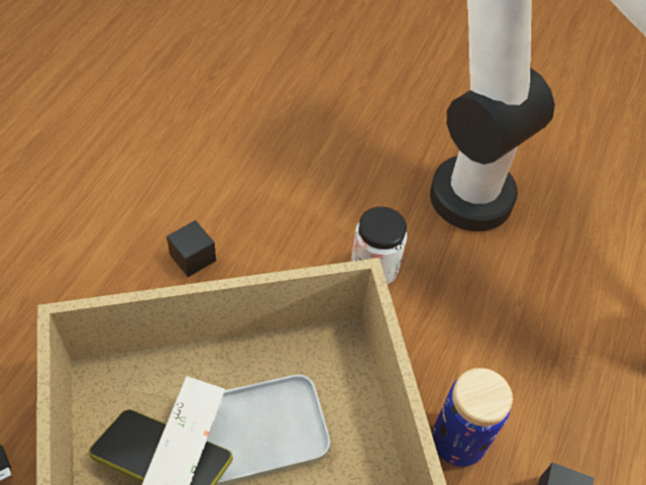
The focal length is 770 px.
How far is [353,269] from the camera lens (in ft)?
3.043

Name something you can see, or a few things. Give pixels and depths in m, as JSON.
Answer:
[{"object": "jar", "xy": [471, 416], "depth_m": 0.811}, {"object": "block", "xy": [191, 248], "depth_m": 1.021}, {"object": "tray", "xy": [270, 427], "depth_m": 0.925}]

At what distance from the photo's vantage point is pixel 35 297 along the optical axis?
3.334ft

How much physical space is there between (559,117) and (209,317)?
68.7cm

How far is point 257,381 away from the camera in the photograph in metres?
0.962

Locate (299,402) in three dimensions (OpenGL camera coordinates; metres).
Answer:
(-0.029, -0.196, -0.946)

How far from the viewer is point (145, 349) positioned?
0.978m

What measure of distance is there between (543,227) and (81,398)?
2.235 feet

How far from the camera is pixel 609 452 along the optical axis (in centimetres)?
93.9

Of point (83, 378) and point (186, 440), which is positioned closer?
point (186, 440)

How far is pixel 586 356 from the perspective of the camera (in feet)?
3.328

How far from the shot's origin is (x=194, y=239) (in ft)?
3.374

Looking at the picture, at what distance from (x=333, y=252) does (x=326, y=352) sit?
0.522 feet

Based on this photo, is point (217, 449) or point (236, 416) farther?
point (236, 416)

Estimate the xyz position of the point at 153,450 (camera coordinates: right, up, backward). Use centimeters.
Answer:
(-19.1, -23.5, -87.4)

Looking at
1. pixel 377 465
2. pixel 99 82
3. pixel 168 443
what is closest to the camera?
pixel 168 443

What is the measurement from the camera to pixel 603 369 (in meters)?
1.004

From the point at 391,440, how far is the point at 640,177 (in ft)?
1.972
